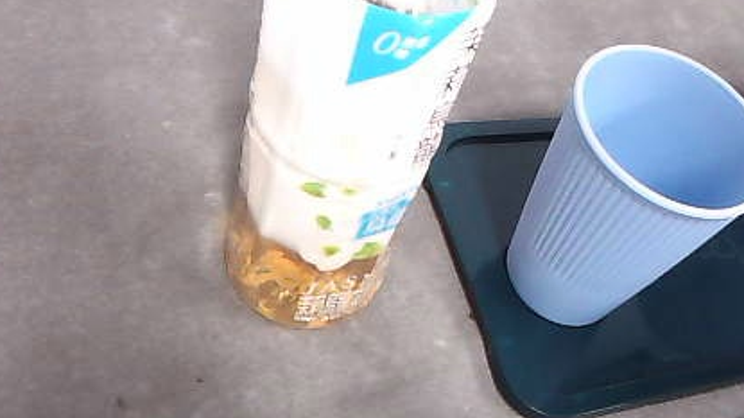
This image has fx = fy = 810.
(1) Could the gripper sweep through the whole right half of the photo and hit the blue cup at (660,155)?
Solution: yes
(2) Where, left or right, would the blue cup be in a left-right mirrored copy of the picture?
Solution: left
